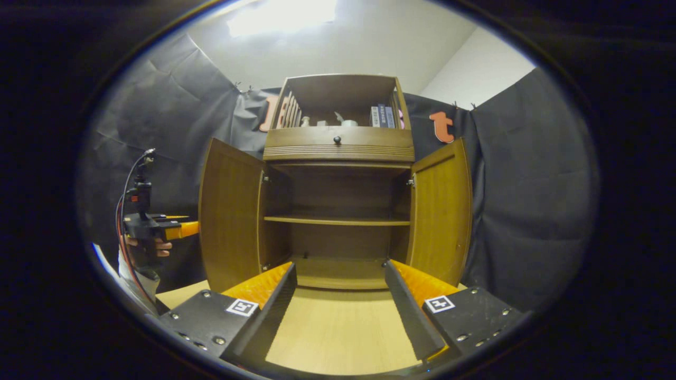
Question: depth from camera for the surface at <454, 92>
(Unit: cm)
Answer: 124.6 cm

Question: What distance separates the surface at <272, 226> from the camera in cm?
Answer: 64.8 cm

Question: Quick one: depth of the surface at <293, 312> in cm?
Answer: 44.1 cm

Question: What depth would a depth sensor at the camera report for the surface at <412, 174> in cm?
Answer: 54.7 cm

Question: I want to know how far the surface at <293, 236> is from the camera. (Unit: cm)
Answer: 92.0 cm

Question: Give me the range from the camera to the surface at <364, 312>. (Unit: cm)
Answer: 45.8 cm

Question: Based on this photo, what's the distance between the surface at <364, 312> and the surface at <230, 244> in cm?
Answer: 51.2 cm

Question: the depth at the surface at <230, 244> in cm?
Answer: 37.8 cm

